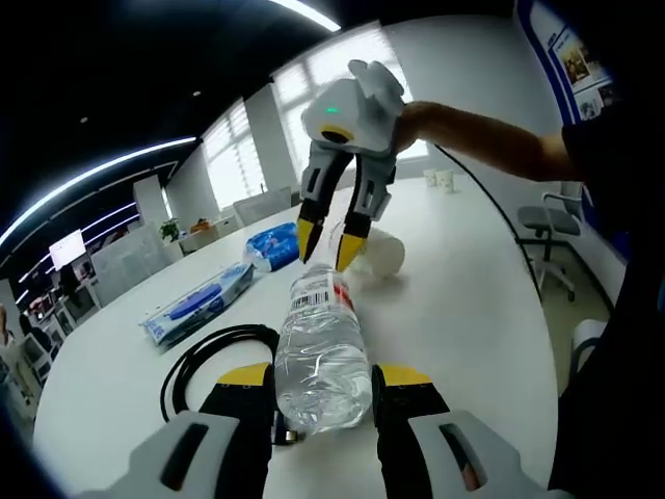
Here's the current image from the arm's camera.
In the actual world, the point at (260, 213) is how far from the point at (334, 335)?
A: 119.0 inches
B: 212.1 inches
C: 66.8 inches
C
In the actual world, the point at (373, 259) is how far from the point at (464, 343)?
A: 5.1 inches
B: 9.5 inches
A
In the actual world, the point at (236, 103) is how far from the point at (393, 87)?
A: 33.5 inches
B: 56.2 inches
C: 94.3 inches
D: 158.3 inches
D
Of the point at (236, 103) and the point at (334, 335), which lies nearer to the camera?
A: the point at (334, 335)
B: the point at (236, 103)
A
